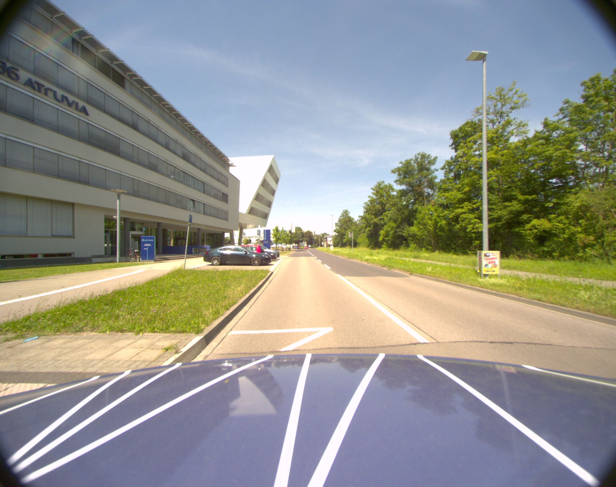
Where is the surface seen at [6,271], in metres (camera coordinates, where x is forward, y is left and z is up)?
(12.00, 16.79, -1.43)

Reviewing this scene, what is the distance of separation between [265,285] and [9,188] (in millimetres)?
17910

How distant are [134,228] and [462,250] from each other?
38.0 m

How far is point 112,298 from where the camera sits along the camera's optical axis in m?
5.62

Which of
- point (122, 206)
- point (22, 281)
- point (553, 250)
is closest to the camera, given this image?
point (22, 281)

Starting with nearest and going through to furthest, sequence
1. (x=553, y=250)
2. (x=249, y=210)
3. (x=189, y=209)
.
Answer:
(x=553, y=250) < (x=189, y=209) < (x=249, y=210)

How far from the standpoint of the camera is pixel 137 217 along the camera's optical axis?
22124 millimetres

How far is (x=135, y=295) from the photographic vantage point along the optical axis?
6169 mm

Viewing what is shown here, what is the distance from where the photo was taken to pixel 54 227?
1572cm

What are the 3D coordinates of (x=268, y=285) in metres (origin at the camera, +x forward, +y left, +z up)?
(8.84, 1.67, -1.63)

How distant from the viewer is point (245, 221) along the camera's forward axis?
57427 millimetres

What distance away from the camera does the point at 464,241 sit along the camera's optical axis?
2444 cm

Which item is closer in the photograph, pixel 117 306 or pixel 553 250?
pixel 117 306

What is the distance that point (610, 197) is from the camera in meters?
10.6

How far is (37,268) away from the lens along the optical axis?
13527mm

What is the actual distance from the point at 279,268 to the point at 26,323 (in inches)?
442

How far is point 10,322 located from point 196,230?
1486 inches

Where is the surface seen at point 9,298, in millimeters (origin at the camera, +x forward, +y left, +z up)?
(6162, 8541, -1482)

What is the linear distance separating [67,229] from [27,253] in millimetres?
2698

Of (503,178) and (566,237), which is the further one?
(503,178)

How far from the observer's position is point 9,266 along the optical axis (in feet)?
44.8

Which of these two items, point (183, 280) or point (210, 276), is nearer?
point (183, 280)

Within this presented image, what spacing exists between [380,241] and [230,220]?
33.7 meters
